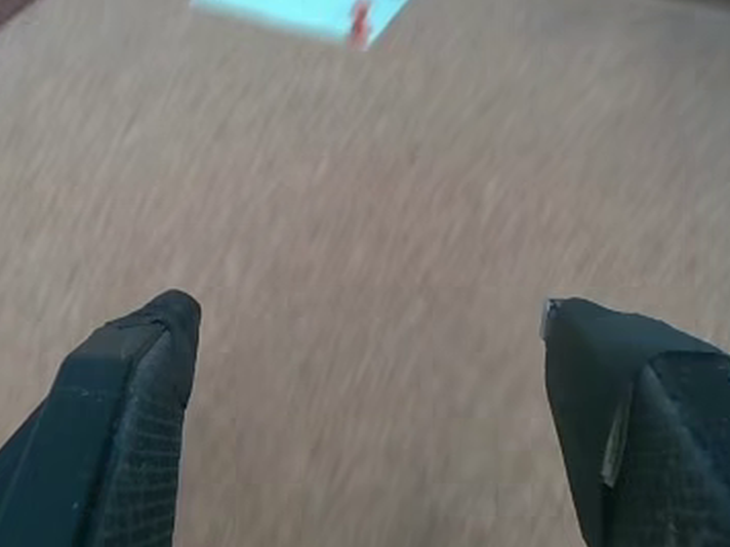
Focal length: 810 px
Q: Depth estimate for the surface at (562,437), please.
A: Approximately 99 millimetres.
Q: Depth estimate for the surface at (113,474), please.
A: Approximately 65 millimetres.
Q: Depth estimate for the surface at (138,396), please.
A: Approximately 72 millimetres.
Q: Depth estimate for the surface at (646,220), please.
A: Approximately 234 millimetres.
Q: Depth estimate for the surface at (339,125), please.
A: Approximately 256 millimetres.
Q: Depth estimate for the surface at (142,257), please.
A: Approximately 212 millimetres.
